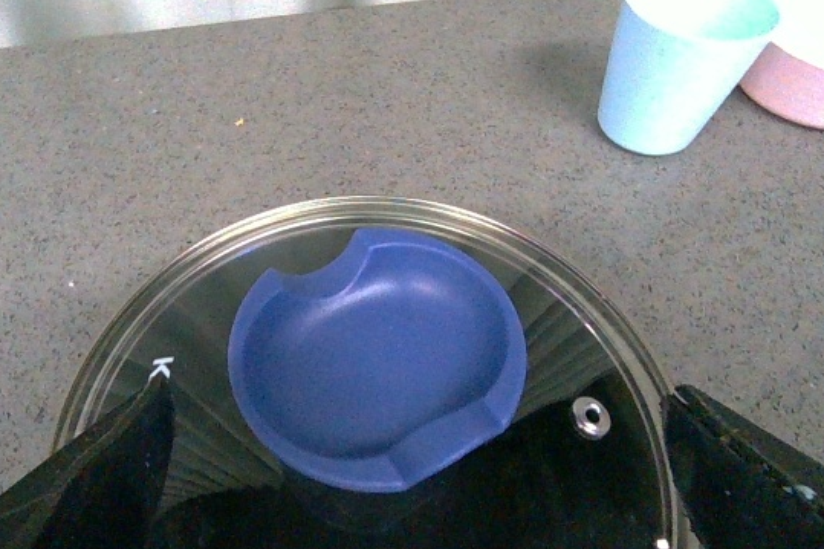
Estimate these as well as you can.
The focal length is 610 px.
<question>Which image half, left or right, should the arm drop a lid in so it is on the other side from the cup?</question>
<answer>Left</answer>
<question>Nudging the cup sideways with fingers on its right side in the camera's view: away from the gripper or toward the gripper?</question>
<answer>Toward the gripper</answer>
